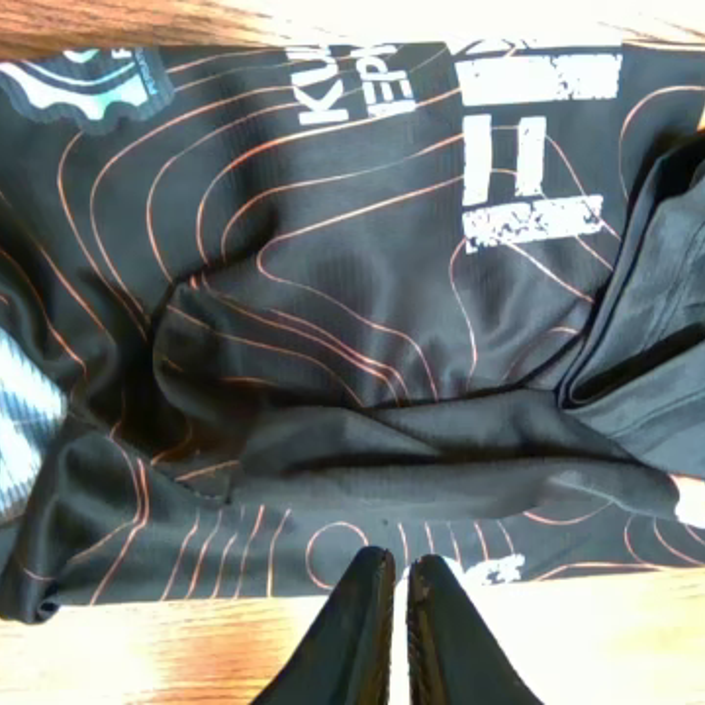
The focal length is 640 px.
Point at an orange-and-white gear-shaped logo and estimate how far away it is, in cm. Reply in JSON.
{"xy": [96, 87], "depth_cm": 15.6}
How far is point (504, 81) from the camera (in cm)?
16.9
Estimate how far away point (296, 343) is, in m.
0.188
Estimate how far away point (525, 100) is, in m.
0.173
